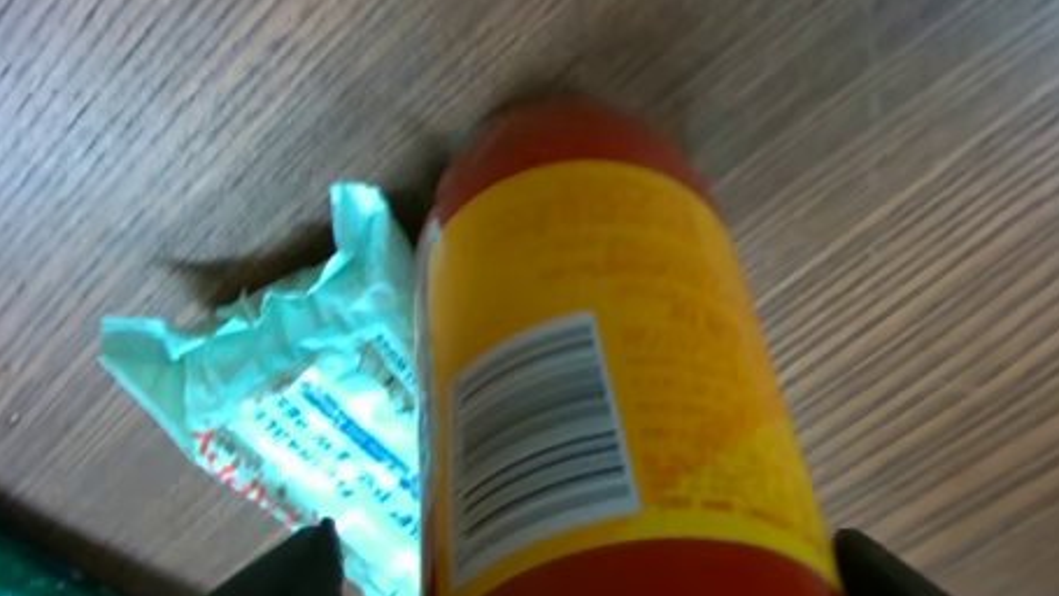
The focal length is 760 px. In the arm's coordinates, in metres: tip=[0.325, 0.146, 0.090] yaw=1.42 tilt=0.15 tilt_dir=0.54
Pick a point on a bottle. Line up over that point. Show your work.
Bottle: pixel (631, 587)
Where the gripper would land: (543, 208)
Error right in the image ~ 0.003 m
Error up in the image ~ 0.018 m (as if seen from straight overhead; perspective puts the point's pixel below the landing spot)
Image right, in the arm's axes = (cos(yaw), sin(yaw)) = (cos(1.42), sin(1.42)) = (0.150, 0.989)
Image up, in the arm's axes = (-sin(yaw), cos(yaw)) = (-0.989, 0.150)
Move = error right * image right + error up * image up = 0.003 * (0.150, 0.989) + 0.018 * (-0.989, 0.150) = (-0.017, 0.006) m
Goal = tip + move = (0.325, 0.146) + (-0.017, 0.006) = (0.308, 0.152) m
Distance to move = sqrt((-0.017)**2 + 0.006**2) = 0.018 m
Lined up to begin with (within 0.02 m)? 0.018 < 0.02, so yes
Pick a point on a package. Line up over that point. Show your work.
Package: pixel (275, 389)
Where the gripper would land: (543, 208)
Error right in the image ~ -0.059 m
Error up in the image ~ -0.021 m
Image right, in the arm's axes = (cos(yaw), sin(yaw)) = (cos(1.42), sin(1.42)) = (0.150, 0.989)
Image up, in the arm's axes = (-sin(yaw), cos(yaw)) = (-0.989, 0.150)
Move = error right * image right + error up * image up = -0.059 * (0.150, 0.989) + (-0.021) * (-0.989, 0.150) = (0.012, -0.062) m
Goal = tip + move = (0.325, 0.146) + (0.012, -0.062) = (0.337, 0.084) m
Distance to move = sqrt(0.012**2 + (-0.062)**2) = 0.063 m
Lined up to begin with (within 0.02 m)? 0.063 >= 0.02, so no
